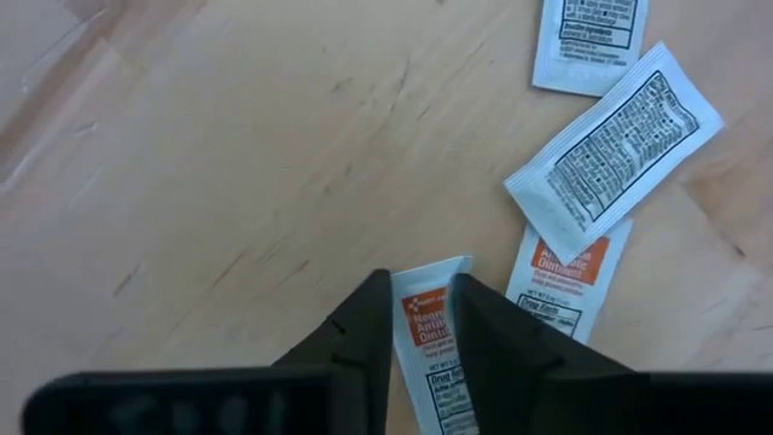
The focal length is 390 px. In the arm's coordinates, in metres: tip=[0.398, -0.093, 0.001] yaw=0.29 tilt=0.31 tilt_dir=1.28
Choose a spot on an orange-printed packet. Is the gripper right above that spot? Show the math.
Orange-printed packet: at (425, 329)
Going straight down, the gripper lands at: (425, 288)
Error right in the picture ≈ 0.001 m
Error up in the picture ≈ -0.012 m
Picture right, in the arm's axes = (cos(yaw), sin(yaw)) = (cos(0.29), sin(0.29)) = (0.958, 0.286)
Picture up, in the arm's axes = (-sin(yaw), cos(yaw)) = (-0.286, 0.958)
Move = error right · picture right + error up · picture up = 0.001 · (0.958, 0.286) + (-0.012) · (-0.286, 0.958) = (0.004, -0.011) m
Target = tip + move = (0.398, -0.093) + (0.004, -0.011) = (0.402, -0.104) m
Distance to move = √(0.004² + (-0.011)²) = 0.012 m
Lined up (within 0.02 m)? 0.012 < 0.02, so yes
